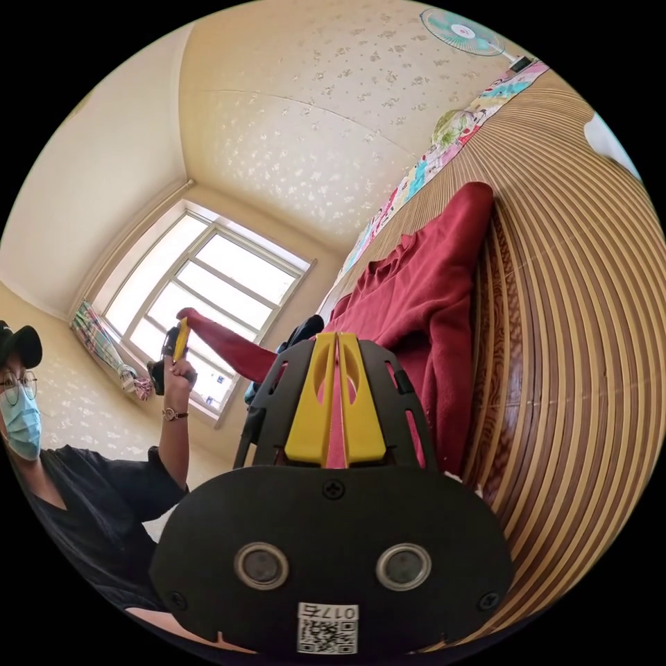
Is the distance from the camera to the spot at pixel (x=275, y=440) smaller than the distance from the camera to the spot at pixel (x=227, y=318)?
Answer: yep
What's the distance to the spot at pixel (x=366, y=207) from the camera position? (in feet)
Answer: about 4.5 ft
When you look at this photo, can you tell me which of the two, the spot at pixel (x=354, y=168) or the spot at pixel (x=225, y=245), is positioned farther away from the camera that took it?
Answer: the spot at pixel (x=225, y=245)
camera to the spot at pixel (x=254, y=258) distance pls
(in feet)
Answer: about 6.4 ft
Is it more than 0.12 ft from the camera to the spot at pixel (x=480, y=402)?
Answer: yep
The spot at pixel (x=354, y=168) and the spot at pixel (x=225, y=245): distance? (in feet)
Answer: about 5.2 ft
